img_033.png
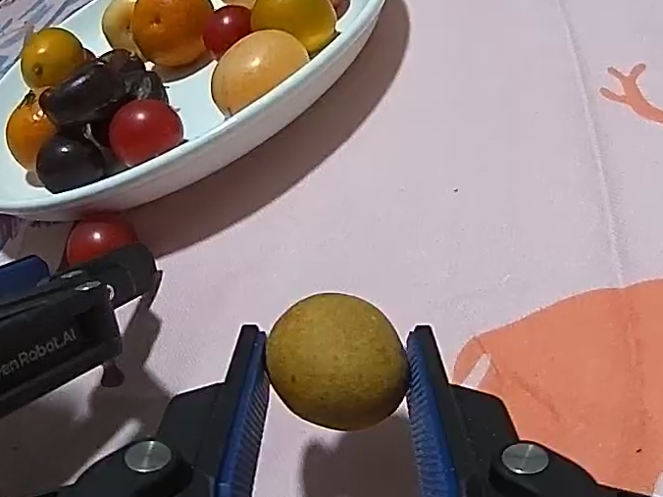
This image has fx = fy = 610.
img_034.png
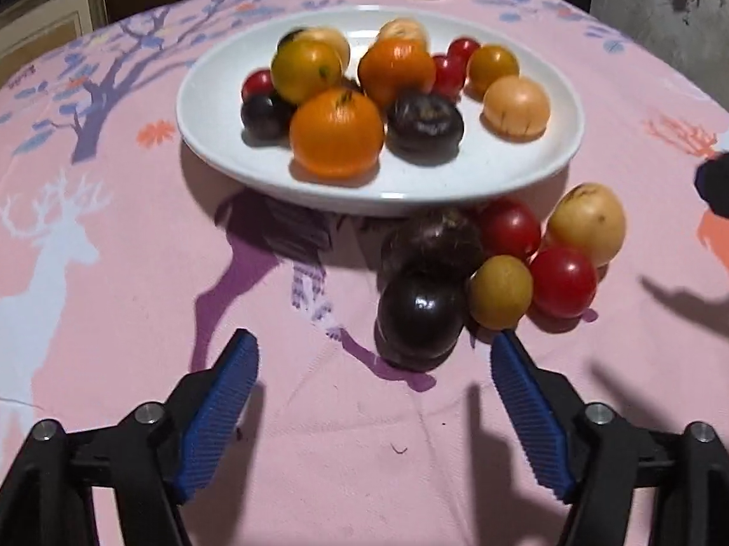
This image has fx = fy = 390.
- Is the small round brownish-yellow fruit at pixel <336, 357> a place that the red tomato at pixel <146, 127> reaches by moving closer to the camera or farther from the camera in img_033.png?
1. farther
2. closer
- 2
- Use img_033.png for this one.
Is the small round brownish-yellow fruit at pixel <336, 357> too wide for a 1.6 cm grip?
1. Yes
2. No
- 1
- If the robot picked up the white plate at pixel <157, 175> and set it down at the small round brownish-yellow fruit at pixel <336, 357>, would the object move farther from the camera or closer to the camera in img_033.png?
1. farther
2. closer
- 2
